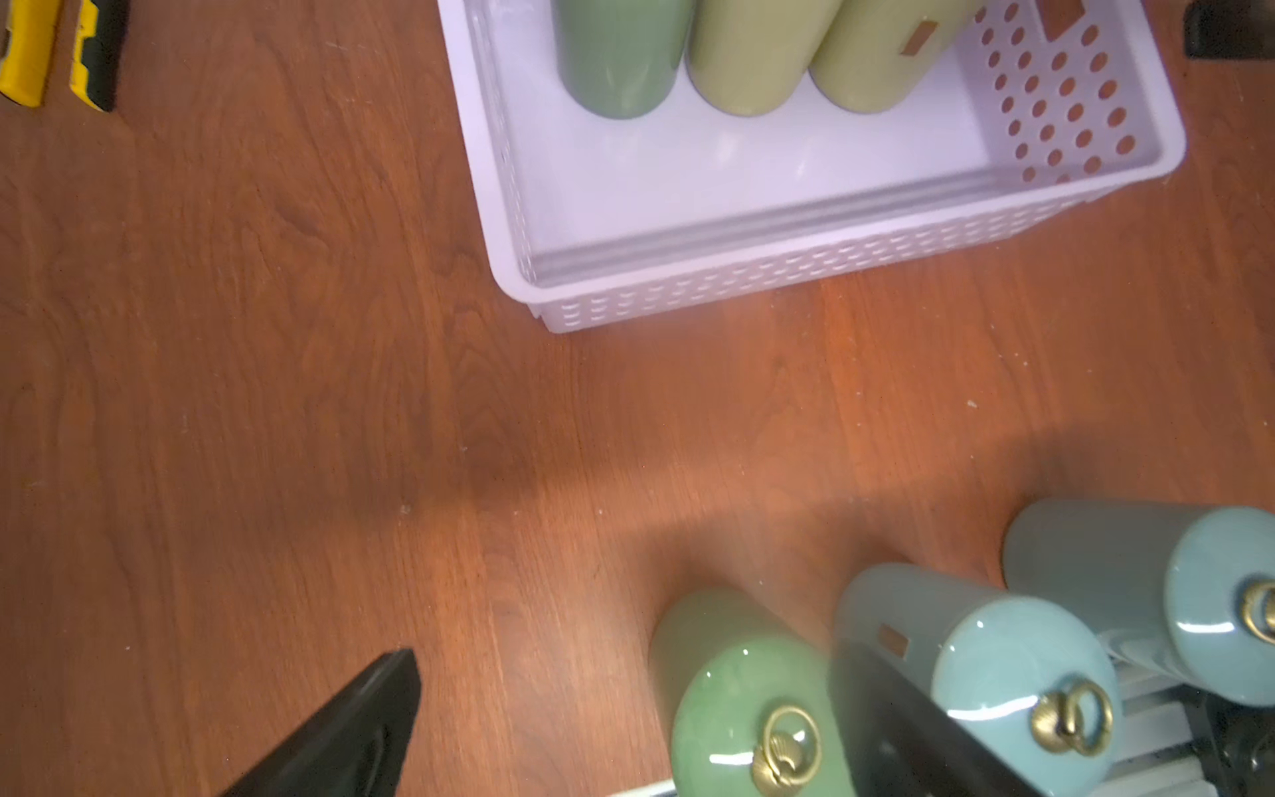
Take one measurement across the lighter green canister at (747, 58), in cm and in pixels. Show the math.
True size ≈ 7.2 cm
Edge pixels: (688, 58), (811, 58)
Size in pixels = 811 - 688 = 123 px
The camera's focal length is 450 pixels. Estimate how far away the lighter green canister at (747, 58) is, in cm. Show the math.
Distance from the camera = focal length × true size / size in pixels = 450 × 7.2 / 123 = 26.3 cm
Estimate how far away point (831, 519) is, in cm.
27.0
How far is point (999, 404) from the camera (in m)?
0.29
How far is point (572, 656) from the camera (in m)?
0.25
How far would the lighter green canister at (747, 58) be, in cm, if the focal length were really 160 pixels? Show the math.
Distance from the camera = focal length × true size / size in pixels = 160 × 7.2 / 123 = 9.4 cm
